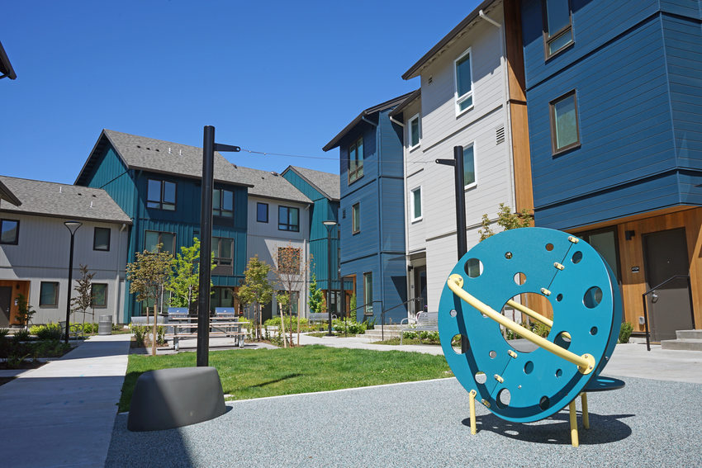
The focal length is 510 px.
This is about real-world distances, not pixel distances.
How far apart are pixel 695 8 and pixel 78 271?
1116 inches

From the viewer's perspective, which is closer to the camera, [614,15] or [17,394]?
[17,394]

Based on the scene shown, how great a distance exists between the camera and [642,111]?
11.3 metres

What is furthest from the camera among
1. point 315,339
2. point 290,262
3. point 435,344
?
point 290,262

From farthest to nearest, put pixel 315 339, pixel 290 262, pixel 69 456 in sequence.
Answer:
pixel 290 262 > pixel 315 339 > pixel 69 456

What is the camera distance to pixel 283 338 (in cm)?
1488

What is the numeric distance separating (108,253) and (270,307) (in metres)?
10.9

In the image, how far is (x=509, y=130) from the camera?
14773 mm

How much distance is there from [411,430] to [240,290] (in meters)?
14.0

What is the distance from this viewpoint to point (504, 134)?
14.9 metres

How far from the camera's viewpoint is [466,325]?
4.82 meters

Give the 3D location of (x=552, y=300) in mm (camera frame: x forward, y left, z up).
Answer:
(4270, -1685, -558)

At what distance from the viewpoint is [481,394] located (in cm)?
463

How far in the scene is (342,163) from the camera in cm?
2673

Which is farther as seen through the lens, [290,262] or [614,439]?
[290,262]

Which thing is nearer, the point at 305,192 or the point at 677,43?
the point at 677,43

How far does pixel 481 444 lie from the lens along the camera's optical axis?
4148mm

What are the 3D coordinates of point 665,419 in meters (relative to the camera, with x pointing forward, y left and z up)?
(4.77, -2.93, -1.73)

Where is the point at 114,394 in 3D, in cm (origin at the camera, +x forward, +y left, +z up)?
(707, 327, -221)

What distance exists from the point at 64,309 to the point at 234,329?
1249 centimetres

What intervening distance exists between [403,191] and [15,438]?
1880 centimetres

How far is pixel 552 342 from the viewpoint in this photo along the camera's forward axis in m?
4.23

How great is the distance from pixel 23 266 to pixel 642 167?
90.9 ft
